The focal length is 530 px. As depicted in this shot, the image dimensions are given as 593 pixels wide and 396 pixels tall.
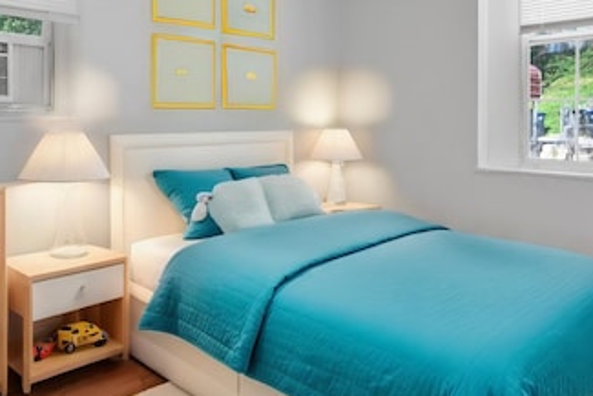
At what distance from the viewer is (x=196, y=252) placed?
8.12 feet

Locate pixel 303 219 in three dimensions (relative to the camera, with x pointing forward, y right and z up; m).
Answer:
(2.97, 0.05, -0.10)

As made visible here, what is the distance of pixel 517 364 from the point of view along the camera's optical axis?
149 cm

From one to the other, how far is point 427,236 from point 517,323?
1.05m

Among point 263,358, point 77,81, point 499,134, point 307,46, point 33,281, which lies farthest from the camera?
point 307,46

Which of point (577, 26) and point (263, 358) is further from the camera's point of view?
point (577, 26)

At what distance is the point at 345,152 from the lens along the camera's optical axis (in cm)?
399

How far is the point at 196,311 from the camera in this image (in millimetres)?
2288

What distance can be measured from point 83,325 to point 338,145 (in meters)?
2.08

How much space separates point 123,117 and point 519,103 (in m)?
2.47

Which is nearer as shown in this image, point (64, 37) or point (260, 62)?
point (64, 37)

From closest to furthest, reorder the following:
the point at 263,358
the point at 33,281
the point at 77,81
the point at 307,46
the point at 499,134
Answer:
1. the point at 263,358
2. the point at 33,281
3. the point at 77,81
4. the point at 499,134
5. the point at 307,46

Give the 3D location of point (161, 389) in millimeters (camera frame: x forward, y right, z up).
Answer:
(2549, -588, -826)

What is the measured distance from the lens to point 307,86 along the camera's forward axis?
414 centimetres

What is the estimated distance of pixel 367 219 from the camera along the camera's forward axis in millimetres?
2911

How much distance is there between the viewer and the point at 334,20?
14.1 feet

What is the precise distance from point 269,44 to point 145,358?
7.28 ft

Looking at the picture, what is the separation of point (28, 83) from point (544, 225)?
3.05 metres

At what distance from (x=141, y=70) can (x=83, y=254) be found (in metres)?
1.12

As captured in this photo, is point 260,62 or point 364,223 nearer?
point 364,223

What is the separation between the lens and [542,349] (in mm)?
1600

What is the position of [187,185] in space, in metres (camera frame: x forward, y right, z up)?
(3.05, -0.61, 0.09)

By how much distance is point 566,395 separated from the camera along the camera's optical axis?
165 centimetres
